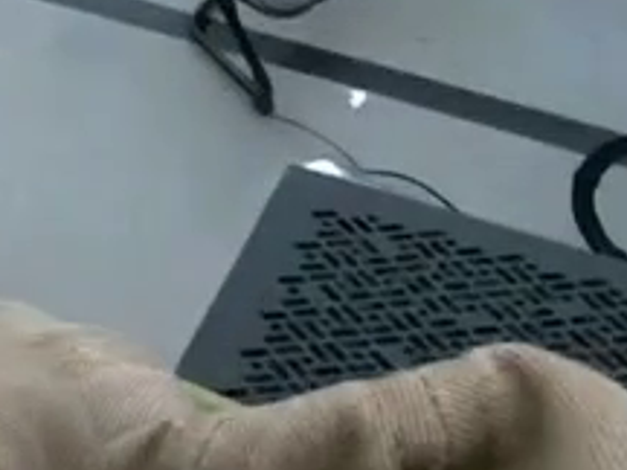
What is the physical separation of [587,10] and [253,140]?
0.68 metres

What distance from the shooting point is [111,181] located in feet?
4.58

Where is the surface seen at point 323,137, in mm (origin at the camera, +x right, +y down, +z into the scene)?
(11, -145, 1481)

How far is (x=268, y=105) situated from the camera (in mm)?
1520

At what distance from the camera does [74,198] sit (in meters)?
1.37

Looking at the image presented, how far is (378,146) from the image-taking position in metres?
1.48

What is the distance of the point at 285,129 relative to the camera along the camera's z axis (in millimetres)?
1489

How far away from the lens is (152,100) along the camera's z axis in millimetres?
1512

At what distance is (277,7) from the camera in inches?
63.12

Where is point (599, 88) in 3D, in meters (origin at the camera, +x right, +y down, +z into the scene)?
(0.456, -0.231, 1.609)

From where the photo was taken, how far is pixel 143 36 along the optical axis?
5.314 ft

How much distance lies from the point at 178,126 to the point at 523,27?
0.63m

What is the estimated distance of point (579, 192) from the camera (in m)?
1.44

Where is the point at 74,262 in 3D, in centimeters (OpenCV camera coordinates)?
(-33.5, 3.9, 129.0)
